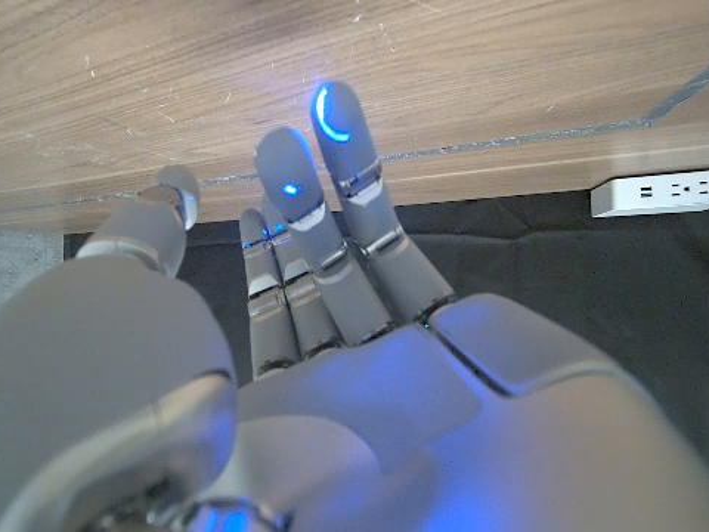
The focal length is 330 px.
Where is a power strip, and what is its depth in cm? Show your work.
Position in the image: (693, 191)
Opposite edges: (662, 175), (665, 212)
Size in pixels = √((665 − 662)² + (212 − 175)²) = 37 px
Physical size ≈ 5.0 cm
Depth = focal length × physical size / size in pixels = 330 × 5.0 / 37 = 44.6 cm
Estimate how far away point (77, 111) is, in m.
0.289
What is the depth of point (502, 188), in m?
0.542
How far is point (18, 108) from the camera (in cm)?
28.3
